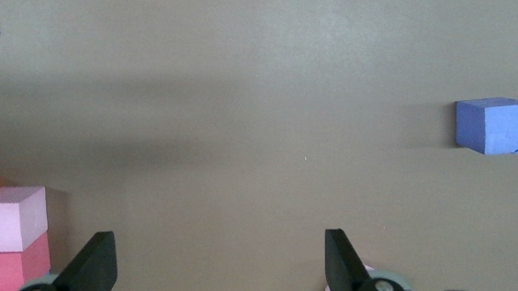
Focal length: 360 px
The fingertips would come level with the pink block located at 8,218 after a forward move of 255 millimetres.
Compared with the fingertips, the pink block located at 8,218 sits off to the side by 273 millimetres left.
